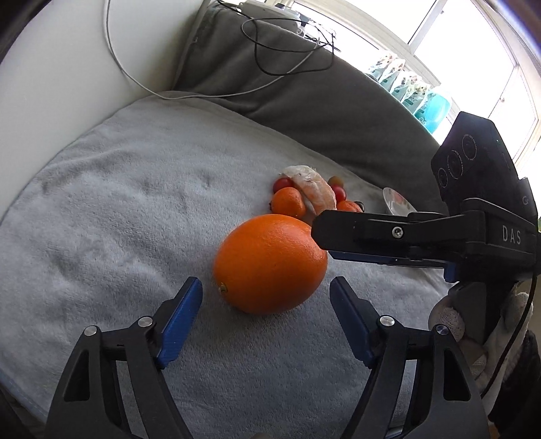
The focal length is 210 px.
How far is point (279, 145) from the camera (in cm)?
32.1
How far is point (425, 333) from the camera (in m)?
0.058
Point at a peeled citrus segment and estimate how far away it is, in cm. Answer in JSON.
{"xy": [308, 182], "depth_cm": 21.8}
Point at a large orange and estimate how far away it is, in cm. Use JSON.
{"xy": [269, 264], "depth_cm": 10.6}
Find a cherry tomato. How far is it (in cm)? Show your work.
Pixel: (284, 182)
Endpoints: (272, 187), (292, 180)
Apparent size = sqrt((292 - 272)**2 + (187 - 180)**2) = 21 px
Real size ~ 2.4 cm
Depth = focal length * real size / apparent size = 210 * 2.4 / 21 = 24.0 cm
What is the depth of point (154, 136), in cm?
20.7
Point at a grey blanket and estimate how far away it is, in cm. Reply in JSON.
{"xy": [132, 211], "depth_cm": 13.8}
